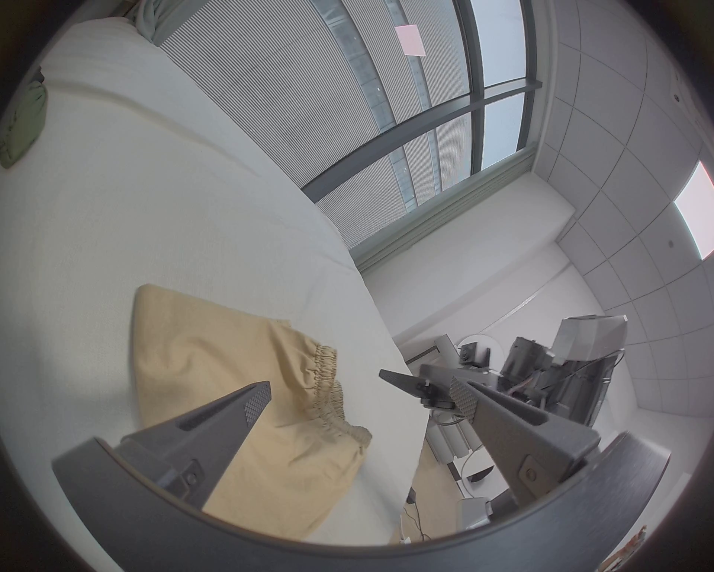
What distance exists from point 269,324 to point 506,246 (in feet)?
7.64

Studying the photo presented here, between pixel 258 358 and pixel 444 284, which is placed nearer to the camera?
pixel 258 358

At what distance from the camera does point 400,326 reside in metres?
1.96

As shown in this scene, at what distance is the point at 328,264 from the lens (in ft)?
2.47

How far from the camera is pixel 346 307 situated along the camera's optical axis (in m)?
0.66

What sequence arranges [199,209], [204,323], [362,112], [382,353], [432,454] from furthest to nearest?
[432,454]
[362,112]
[382,353]
[199,209]
[204,323]

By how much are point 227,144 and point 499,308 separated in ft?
9.71

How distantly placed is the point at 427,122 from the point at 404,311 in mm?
1687

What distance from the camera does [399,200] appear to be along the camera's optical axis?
166.6 centimetres

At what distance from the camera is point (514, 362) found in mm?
208

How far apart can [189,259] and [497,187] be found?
107.11 inches

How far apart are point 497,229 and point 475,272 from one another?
0.58 m

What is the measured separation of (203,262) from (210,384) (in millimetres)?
170

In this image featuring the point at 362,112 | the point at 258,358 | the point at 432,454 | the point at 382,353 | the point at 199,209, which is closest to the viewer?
the point at 258,358

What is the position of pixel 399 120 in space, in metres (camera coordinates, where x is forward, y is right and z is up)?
(1.113, 0.311, 1.201)

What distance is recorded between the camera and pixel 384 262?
213.0 centimetres

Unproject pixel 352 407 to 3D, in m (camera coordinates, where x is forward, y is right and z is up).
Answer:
(0.347, -0.008, -0.239)

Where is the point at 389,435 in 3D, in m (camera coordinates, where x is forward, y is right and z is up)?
(0.401, 0.082, -0.368)

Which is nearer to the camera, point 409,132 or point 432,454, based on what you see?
point 409,132

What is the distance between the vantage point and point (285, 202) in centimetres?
68.3

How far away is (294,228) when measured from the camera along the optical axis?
618 millimetres

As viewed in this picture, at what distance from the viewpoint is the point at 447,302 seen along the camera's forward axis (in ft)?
6.07
